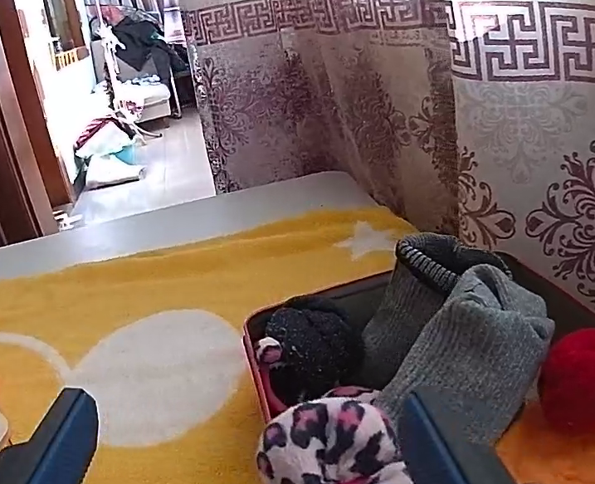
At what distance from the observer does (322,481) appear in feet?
0.476

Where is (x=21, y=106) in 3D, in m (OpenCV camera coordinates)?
(-1.479, -0.756, 2.414)

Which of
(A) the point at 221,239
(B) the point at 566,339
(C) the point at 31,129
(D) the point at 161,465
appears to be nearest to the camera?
(B) the point at 566,339

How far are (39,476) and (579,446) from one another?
185 mm

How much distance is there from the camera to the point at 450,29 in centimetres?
28.9

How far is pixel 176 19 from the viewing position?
4.074m

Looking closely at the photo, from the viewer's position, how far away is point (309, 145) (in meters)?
0.692

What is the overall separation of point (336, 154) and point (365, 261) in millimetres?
278

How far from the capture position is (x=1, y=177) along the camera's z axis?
159.2cm

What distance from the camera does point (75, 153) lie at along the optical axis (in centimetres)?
311.4

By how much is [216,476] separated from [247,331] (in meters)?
0.082

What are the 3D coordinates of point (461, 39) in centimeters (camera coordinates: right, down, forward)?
(10.2, -12.2, 28.2)

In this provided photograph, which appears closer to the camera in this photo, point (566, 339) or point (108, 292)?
point (566, 339)

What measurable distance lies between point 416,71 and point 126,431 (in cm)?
38.7

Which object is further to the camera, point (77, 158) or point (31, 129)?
point (77, 158)

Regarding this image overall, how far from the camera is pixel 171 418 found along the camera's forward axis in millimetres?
298

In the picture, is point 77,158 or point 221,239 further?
point 77,158

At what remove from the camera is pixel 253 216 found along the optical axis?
0.587 metres

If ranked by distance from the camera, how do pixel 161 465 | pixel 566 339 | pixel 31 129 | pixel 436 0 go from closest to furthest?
pixel 566 339, pixel 161 465, pixel 436 0, pixel 31 129

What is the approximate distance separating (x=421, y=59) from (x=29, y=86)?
8.570ft

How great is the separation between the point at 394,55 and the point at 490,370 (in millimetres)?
357

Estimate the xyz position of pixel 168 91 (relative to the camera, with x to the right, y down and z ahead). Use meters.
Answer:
(-1.102, -1.314, 4.196)

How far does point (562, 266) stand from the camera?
1.090 ft
